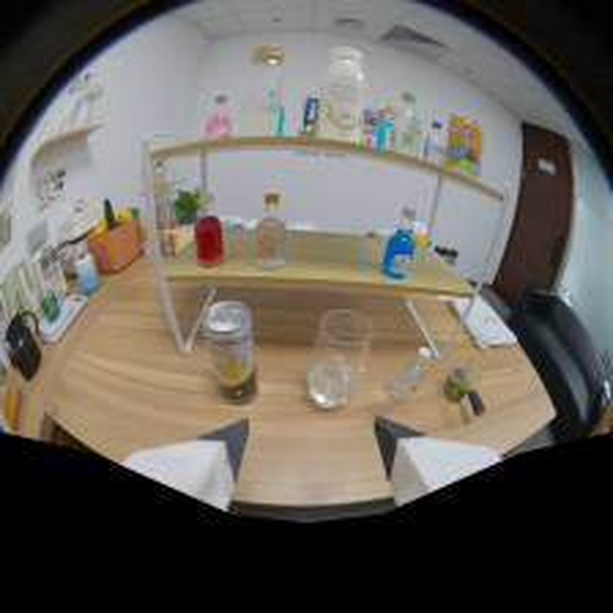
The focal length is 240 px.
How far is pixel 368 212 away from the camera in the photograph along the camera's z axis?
6.530ft

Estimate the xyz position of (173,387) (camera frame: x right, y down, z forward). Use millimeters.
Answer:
(-208, 124, 319)

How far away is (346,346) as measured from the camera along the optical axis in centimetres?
24.3

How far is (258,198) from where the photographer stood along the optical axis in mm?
1893

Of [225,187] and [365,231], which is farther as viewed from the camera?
[365,231]

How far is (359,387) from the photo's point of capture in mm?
357

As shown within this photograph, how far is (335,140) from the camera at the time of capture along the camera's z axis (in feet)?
0.654

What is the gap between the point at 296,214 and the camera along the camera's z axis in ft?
6.568

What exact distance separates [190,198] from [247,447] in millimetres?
1423

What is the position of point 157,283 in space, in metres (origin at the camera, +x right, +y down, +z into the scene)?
(-0.404, -0.068, 0.556)

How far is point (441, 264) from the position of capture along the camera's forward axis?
396mm

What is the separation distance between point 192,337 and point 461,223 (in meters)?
2.627

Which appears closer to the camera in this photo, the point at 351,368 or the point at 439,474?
the point at 439,474

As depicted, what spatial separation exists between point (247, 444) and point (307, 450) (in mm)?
77

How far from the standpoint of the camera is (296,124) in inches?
59.67

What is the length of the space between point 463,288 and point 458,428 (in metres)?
0.226

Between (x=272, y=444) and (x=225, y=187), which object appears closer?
(x=272, y=444)

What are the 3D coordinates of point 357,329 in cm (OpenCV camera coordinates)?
(6.3, 2.7, 29.3)

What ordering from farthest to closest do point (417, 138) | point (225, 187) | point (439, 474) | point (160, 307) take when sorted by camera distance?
point (225, 187) > point (160, 307) > point (417, 138) > point (439, 474)

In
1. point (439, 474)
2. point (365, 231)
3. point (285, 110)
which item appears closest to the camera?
point (439, 474)

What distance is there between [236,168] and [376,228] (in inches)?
53.93

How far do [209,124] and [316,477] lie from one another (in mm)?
522

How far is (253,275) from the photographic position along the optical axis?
295mm
